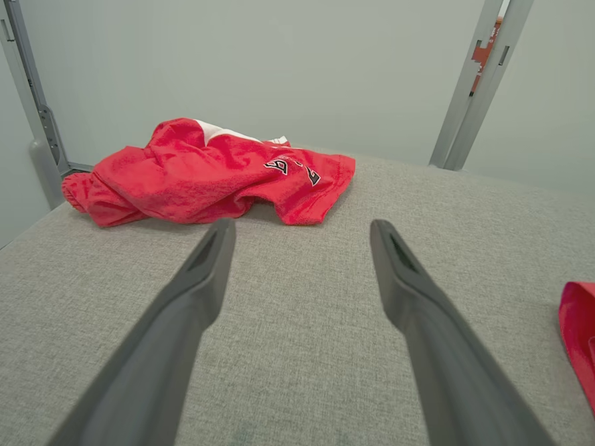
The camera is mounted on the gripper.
more remote of the surface at (277, 444) and the surface at (511, 324) ... the surface at (511, 324)
